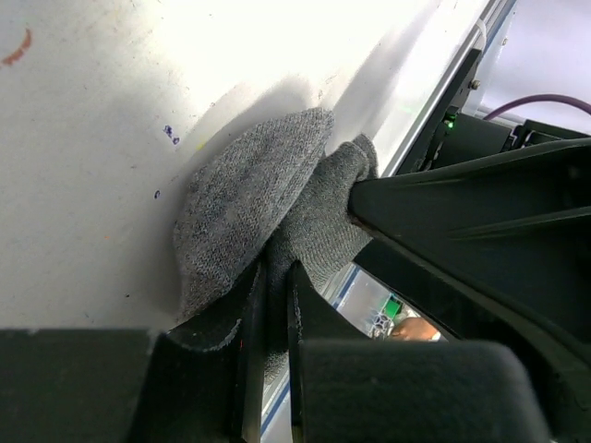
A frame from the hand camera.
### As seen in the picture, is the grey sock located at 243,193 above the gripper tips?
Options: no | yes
yes

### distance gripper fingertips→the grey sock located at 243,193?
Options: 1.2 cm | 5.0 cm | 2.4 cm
5.0 cm

